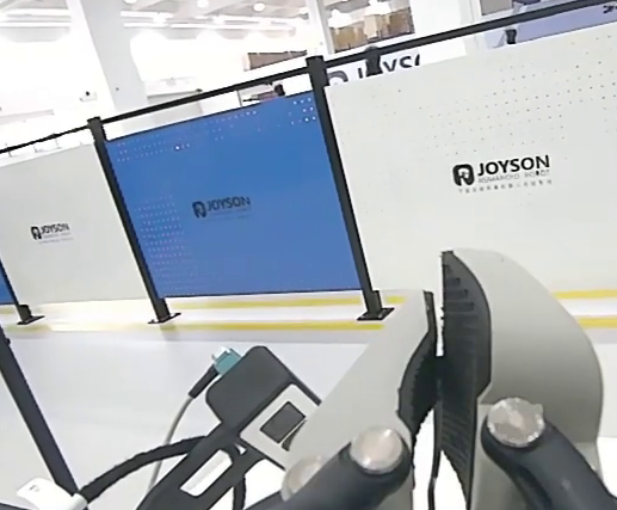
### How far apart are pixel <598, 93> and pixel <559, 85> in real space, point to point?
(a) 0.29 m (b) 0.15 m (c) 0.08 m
b

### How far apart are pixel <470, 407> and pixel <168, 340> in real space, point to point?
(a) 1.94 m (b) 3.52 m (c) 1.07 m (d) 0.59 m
b

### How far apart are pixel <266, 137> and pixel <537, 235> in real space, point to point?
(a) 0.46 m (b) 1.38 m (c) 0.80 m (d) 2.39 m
b

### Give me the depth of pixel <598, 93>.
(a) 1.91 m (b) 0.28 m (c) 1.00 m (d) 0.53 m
a

